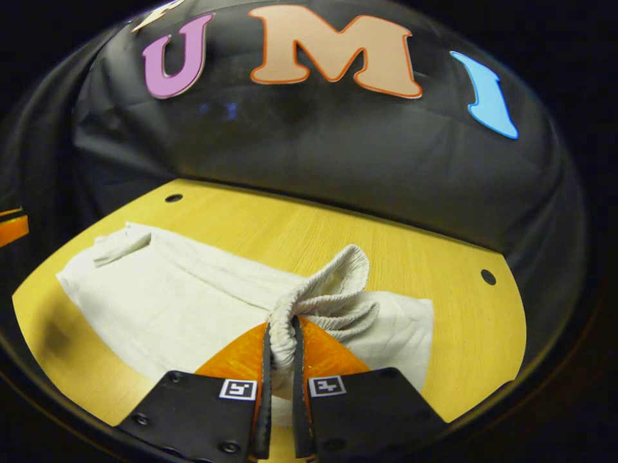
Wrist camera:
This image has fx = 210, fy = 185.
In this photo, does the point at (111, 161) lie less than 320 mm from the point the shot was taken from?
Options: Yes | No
No
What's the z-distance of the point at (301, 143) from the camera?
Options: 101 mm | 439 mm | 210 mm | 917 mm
439 mm
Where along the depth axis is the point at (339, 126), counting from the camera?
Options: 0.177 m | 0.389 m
0.389 m
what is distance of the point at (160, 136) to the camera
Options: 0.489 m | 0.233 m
0.489 m
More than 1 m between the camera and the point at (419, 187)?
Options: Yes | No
No
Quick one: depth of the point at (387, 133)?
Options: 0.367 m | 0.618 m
0.367 m
